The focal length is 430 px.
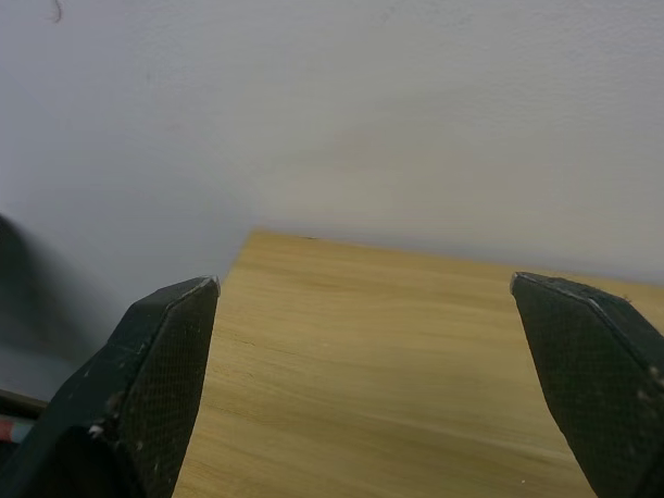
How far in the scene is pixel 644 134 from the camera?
201 mm

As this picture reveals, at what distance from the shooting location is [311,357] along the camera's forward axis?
0.244 meters

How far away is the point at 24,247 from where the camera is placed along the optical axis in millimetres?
422

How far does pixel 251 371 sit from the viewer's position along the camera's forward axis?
244mm

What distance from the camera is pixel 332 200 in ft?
0.919

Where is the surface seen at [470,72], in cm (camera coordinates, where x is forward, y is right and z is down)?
(20.2, 6.5, -8.4)

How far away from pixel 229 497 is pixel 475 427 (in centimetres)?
11.8

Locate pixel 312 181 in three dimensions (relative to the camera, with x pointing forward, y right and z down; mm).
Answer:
(273, -12, -43)

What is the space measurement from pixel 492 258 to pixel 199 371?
0.769 ft

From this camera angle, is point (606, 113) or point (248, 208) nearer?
point (606, 113)

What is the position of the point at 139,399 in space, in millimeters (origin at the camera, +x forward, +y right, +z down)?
(61, -27, 21)

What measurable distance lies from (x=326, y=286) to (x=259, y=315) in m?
0.047

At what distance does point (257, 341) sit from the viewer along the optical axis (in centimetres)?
26.0

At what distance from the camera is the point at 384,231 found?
0.940ft

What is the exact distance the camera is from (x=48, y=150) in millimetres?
317

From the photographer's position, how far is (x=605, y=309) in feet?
0.245

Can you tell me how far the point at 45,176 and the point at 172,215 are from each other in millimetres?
111

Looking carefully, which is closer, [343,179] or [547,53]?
[547,53]

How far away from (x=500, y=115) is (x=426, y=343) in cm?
12.5

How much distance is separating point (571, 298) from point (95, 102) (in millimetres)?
295

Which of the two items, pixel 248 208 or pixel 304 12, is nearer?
pixel 304 12
